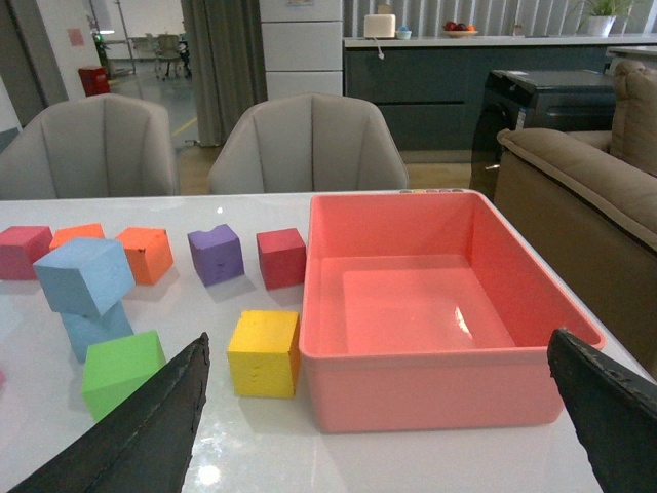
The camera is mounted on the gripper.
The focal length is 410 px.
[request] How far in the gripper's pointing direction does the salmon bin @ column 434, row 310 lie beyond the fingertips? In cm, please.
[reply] Approx. 34.0 centimetres.
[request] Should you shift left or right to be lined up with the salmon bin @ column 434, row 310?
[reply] Right.
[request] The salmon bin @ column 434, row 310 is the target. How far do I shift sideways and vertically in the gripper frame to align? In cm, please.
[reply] Right 12.6 centimetres, then down 25.8 centimetres.
